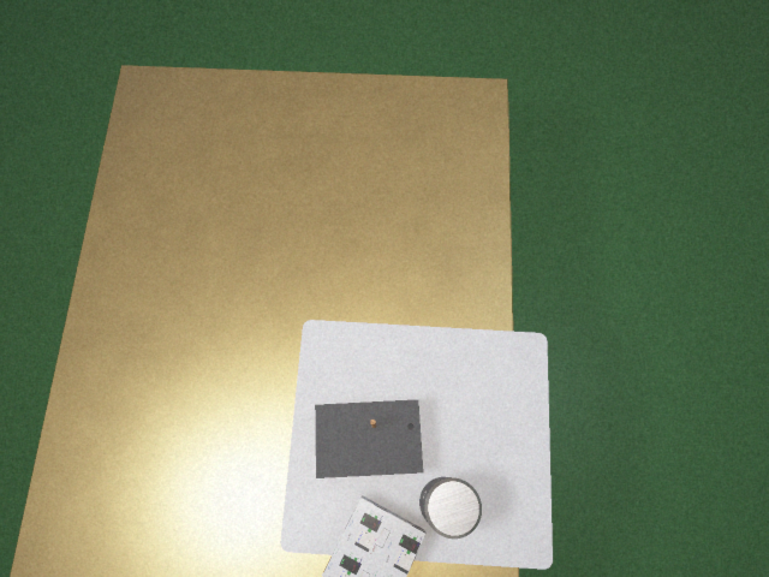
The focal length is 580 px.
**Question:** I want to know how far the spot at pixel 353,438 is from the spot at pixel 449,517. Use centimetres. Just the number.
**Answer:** 15.6

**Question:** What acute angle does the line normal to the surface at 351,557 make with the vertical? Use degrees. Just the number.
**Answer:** 0

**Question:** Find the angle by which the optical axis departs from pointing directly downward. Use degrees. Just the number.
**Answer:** 18

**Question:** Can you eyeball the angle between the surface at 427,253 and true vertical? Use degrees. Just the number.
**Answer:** 90

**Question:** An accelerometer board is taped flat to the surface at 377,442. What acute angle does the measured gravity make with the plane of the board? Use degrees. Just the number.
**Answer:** 90

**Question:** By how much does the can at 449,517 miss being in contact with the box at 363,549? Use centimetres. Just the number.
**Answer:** 1.0

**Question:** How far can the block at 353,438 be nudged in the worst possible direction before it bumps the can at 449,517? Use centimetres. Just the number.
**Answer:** 1.6

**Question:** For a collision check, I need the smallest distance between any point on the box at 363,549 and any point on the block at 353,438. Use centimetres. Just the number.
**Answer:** 2.5

